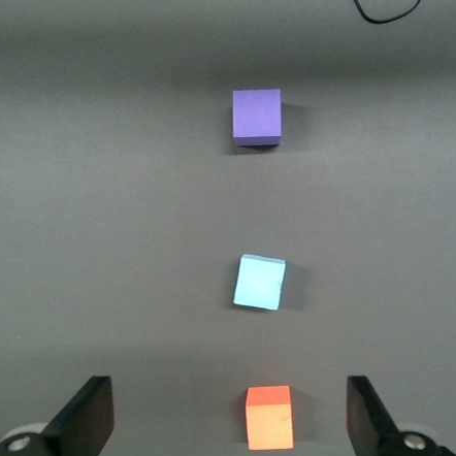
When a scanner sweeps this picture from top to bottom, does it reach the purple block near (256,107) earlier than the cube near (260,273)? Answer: Yes
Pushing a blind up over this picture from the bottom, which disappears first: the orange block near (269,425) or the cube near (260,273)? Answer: The orange block
